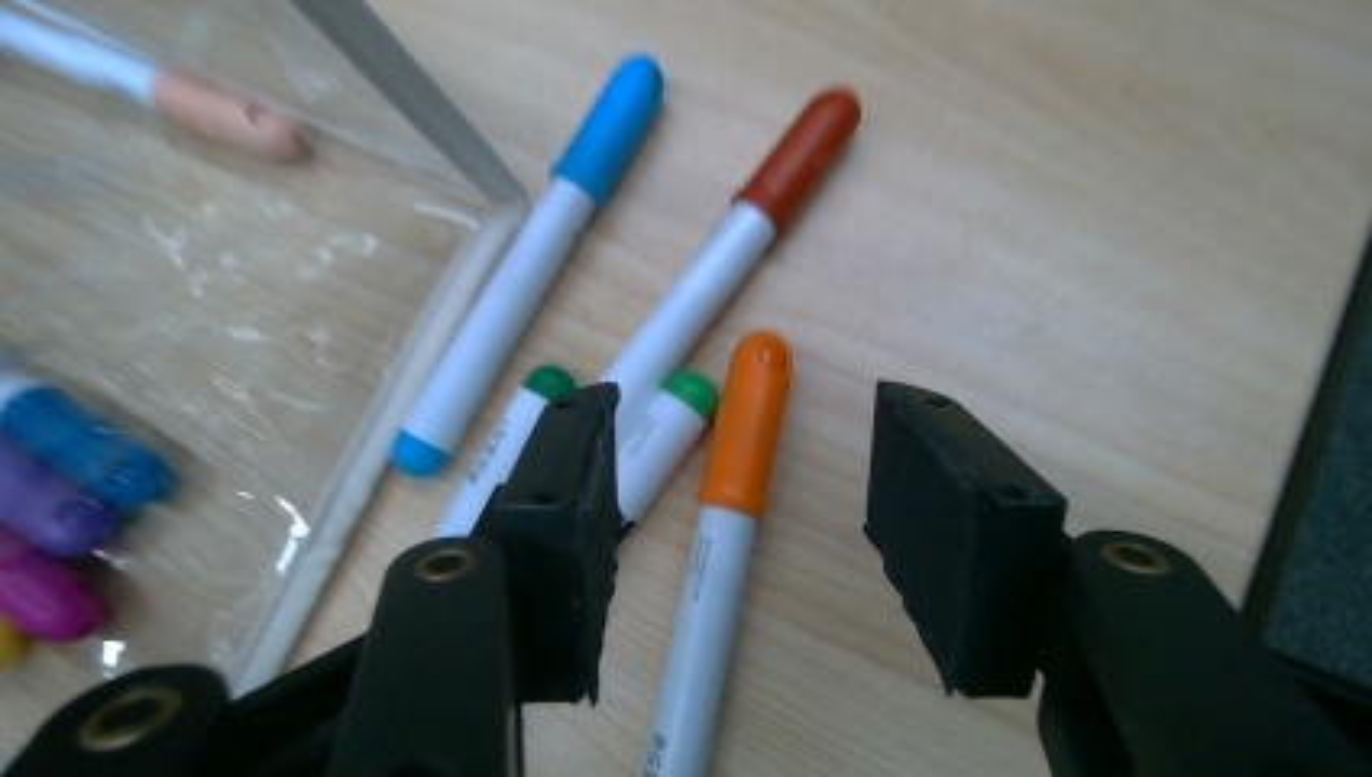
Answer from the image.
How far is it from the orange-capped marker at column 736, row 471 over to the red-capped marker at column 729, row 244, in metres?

As the crow flies, the orange-capped marker at column 736, row 471 to the red-capped marker at column 729, row 244 is 0.061 m.

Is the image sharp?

No, the image is somewhat soft and blurry overall.

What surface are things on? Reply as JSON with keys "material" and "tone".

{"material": "wood or wood-effect", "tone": "light"}

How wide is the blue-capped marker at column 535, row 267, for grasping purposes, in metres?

A gripper closing on the blue-capped marker at column 535, row 267 needs an opening of about 0.014 m.

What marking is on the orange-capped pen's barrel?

Small dark printed text

